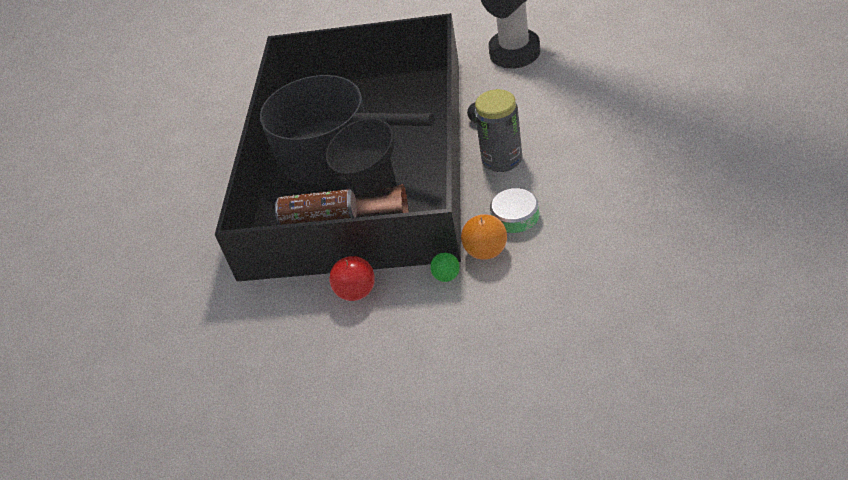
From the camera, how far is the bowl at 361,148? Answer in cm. roughly 157cm
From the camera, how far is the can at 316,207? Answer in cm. roughly 146cm
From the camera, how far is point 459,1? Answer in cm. roughly 205cm
